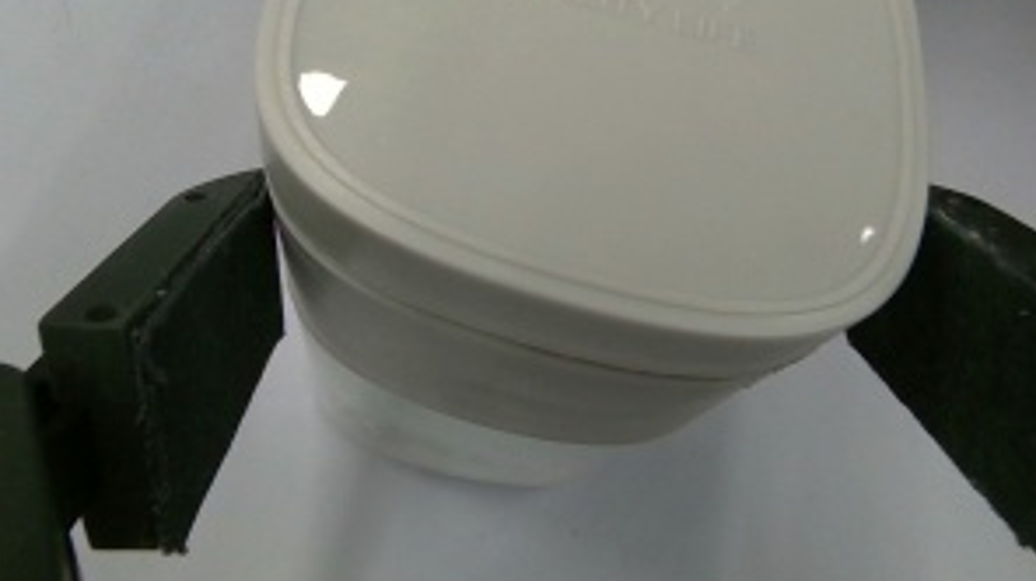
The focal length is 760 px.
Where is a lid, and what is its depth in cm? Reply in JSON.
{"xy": [589, 82], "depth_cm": 7.8}
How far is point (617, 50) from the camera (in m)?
0.079
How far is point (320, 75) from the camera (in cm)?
7.5
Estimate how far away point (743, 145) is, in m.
0.077
